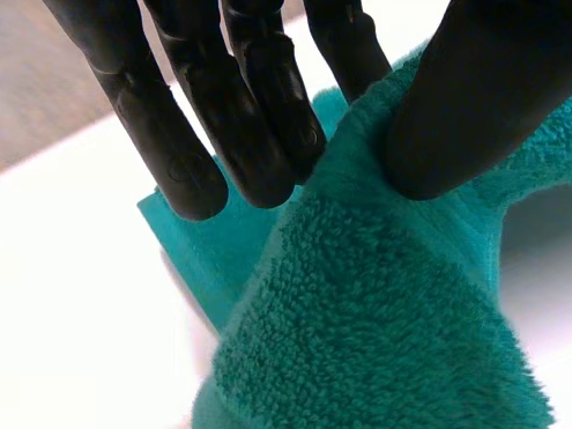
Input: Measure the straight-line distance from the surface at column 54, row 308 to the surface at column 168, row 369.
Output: Approx. 0.143 meters
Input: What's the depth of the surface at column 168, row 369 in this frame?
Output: Approx. 0.253 meters
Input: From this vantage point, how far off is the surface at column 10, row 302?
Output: Approx. 0.379 meters
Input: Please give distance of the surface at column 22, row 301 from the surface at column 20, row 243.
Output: Approx. 0.109 meters
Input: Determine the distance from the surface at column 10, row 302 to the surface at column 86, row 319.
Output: Approx. 0.103 meters
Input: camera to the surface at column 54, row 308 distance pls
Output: Approx. 0.347 meters
